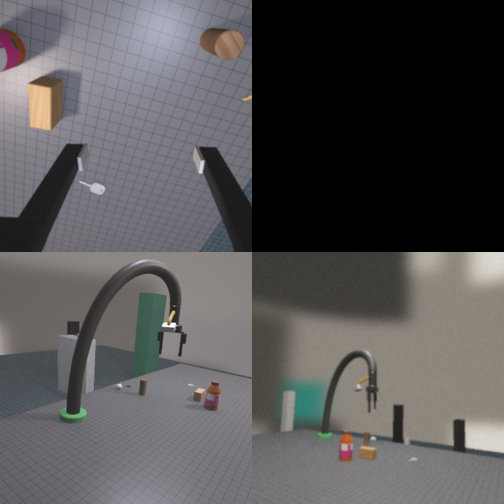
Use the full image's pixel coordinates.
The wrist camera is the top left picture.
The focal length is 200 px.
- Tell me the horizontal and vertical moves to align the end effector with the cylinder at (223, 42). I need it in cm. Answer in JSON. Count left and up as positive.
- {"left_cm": -8.5, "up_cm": 6.0}
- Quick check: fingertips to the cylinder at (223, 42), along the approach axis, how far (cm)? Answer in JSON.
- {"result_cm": 11.1}
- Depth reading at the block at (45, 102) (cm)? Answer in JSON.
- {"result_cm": 27.9}
